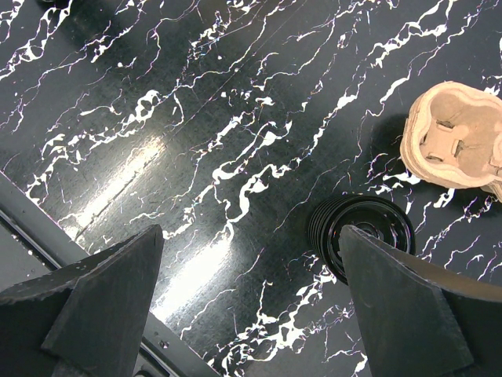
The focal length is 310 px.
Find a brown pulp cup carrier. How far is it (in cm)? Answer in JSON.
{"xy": [452, 137], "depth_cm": 36.8}
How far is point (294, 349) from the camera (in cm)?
37.2
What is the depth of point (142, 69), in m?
0.387
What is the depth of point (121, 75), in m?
0.385
